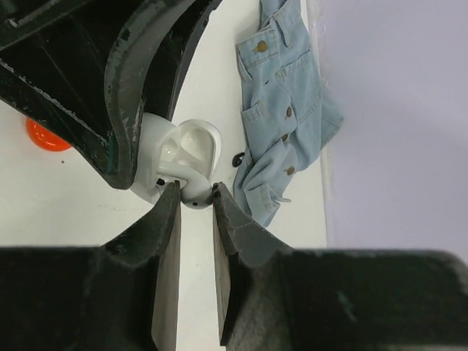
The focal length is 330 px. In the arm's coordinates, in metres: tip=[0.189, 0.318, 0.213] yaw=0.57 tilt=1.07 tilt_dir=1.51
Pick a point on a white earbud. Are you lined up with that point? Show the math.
White earbud: pixel (197, 193)
Where the gripper would land if it went straight down: (29, 155)
Error right in the image: about -0.008 m, after correcting for the viewing angle (in raw pixels, the point is right of the landing spot)
Error up in the image: about 0.000 m
Image right, in the arm's axes = (cos(yaw), sin(yaw)) = (cos(0.57), sin(0.57)) = (0.842, 0.540)
Image up, in the arm's axes = (-sin(yaw), cos(yaw)) = (-0.540, 0.842)
Move = error right * image right + error up * image up = -0.008 * (0.842, 0.540) + 0.000 * (-0.540, 0.842) = (-0.007, -0.004) m
Target = tip + move = (0.189, 0.318) + (-0.007, -0.004) = (0.182, 0.314) m
Length of the move = sqrt((-0.007)^2 + (-0.004)^2) = 0.008 m
Lined up (within 0.02 m)? 0.008 < 0.02, so yes
